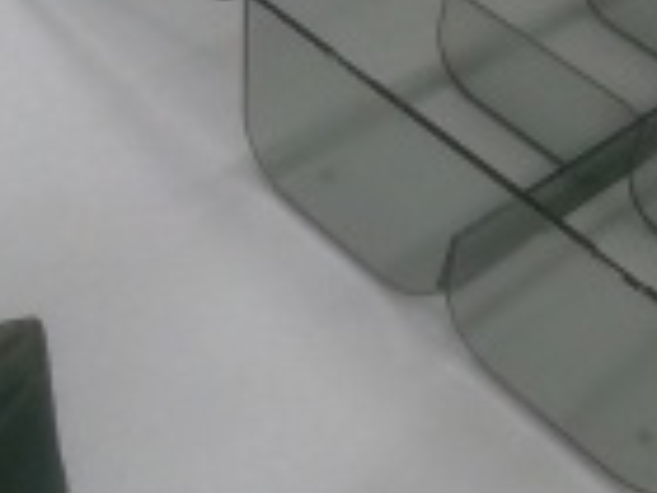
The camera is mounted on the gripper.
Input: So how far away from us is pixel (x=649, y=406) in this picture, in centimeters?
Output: 16 cm or so.
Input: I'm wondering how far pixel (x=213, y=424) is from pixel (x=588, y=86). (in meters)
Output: approx 0.11 m
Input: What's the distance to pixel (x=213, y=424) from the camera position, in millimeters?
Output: Its depth is about 185 mm.
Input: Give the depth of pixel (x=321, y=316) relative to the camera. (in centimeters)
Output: It's roughly 20 cm from the lens.
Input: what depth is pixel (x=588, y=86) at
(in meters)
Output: Its depth is about 0.22 m.
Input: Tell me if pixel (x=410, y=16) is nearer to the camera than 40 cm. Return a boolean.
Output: true
